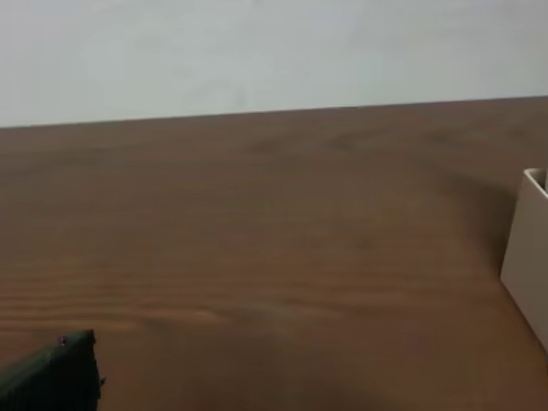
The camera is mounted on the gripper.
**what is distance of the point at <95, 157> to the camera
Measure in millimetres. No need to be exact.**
Its depth is about 540 millimetres.

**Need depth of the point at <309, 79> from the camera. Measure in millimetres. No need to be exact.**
The camera is 584 millimetres from the point at <309, 79>.

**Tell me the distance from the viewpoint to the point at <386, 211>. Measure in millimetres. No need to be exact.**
Estimated at 412 millimetres.

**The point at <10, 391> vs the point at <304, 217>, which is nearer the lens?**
The point at <10, 391> is nearer the lens.

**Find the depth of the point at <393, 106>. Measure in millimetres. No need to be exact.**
The depth is 595 millimetres.

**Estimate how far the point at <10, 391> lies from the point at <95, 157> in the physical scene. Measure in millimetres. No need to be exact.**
Somewhere around 497 millimetres.

